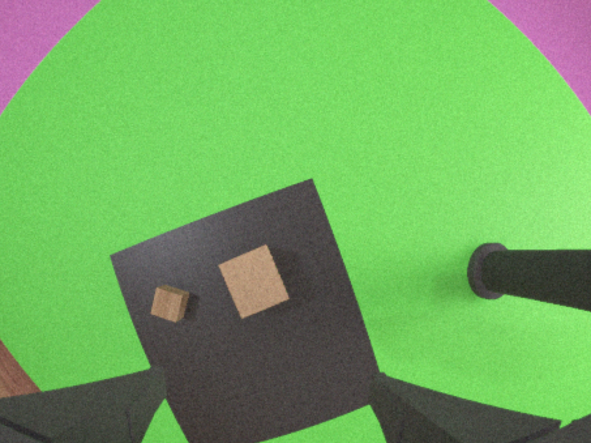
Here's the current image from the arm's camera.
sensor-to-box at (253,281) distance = 0.332 meters
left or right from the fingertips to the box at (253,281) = left
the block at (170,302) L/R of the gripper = left
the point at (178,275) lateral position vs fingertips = left by 0.131 meters
